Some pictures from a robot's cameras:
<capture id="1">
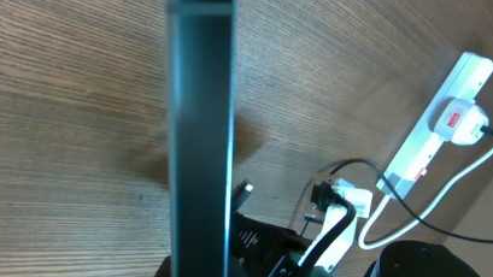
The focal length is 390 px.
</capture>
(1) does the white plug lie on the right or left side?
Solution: Right.
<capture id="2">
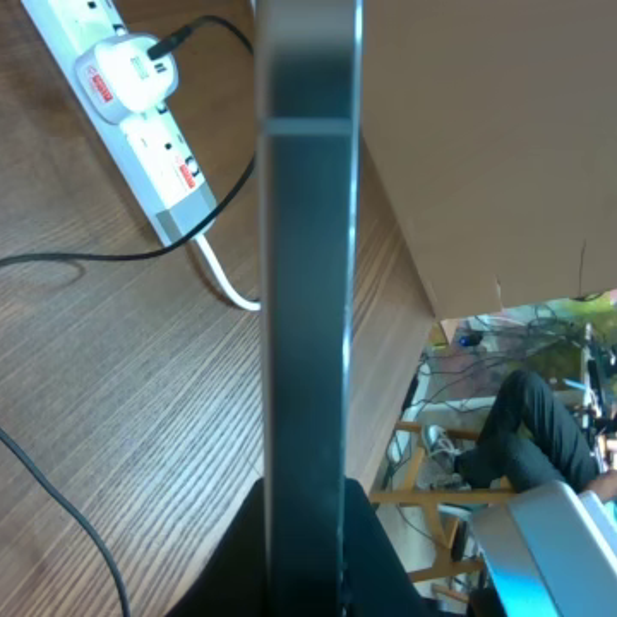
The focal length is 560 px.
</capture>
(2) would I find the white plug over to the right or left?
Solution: Left.
